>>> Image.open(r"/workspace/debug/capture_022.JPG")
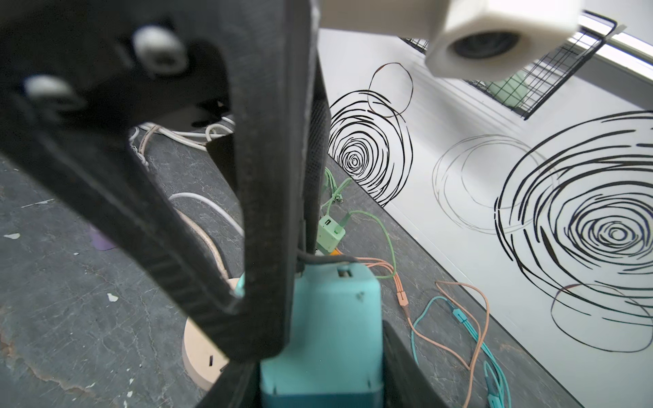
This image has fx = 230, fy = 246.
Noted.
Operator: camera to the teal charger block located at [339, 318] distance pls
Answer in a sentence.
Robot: It's roughly 7.2cm from the lens.
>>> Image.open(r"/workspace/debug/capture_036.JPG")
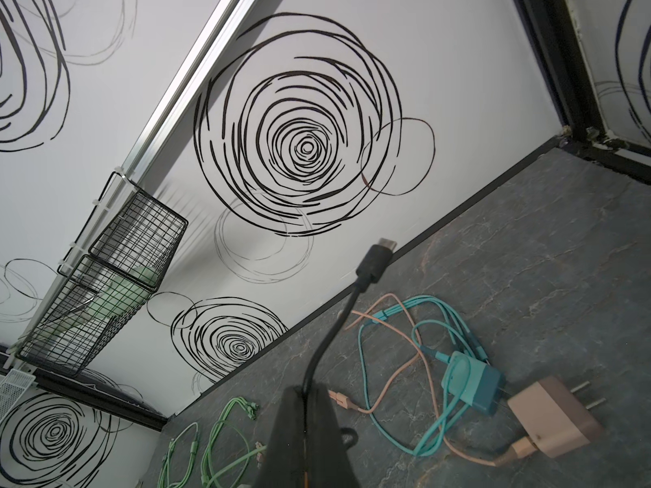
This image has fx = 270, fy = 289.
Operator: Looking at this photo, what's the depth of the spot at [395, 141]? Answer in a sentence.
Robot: It's 43.7cm away.
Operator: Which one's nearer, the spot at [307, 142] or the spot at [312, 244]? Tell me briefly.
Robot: Closer: the spot at [307, 142]
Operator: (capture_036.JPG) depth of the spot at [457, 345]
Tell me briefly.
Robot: Approximately 34.6cm.
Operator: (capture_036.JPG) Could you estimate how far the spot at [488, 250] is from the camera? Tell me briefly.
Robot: Close to 39.1cm.
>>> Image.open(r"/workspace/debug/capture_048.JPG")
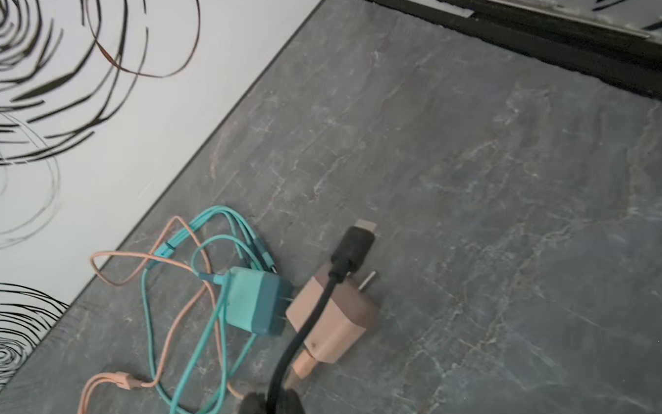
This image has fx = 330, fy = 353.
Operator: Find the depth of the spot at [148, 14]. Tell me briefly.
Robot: About 32.9cm from the camera.
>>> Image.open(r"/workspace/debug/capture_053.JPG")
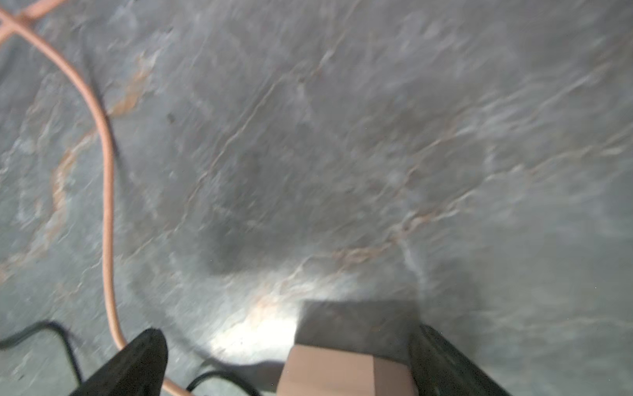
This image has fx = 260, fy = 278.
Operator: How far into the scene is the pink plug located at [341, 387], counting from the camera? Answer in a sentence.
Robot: It's 9.2cm away.
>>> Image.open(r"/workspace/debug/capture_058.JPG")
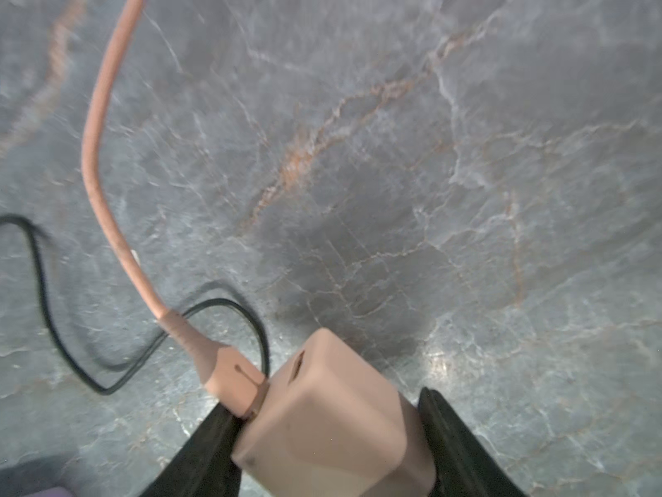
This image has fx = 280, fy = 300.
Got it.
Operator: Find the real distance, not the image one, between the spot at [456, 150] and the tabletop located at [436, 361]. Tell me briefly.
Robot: Approximately 8.1cm.
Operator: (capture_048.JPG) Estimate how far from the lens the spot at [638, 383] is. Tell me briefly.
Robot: Maybe 15.9cm.
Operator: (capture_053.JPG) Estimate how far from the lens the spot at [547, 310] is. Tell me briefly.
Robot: Somewhere near 9.4cm.
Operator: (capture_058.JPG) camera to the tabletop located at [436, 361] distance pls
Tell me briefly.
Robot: Close to 11.7cm.
